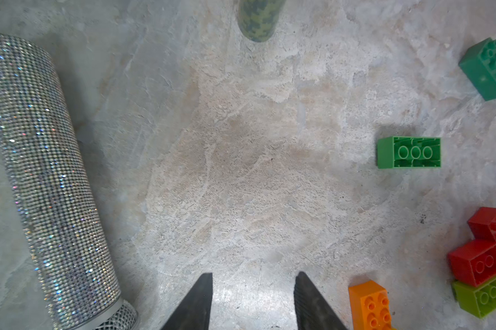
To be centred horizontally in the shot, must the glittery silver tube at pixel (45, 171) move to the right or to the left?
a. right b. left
a. right
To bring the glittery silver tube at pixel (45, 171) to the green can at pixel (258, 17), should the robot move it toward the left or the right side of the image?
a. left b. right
b. right
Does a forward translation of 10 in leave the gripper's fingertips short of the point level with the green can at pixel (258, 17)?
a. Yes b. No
b. No
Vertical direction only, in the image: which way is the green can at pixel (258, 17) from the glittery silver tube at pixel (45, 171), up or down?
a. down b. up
b. up
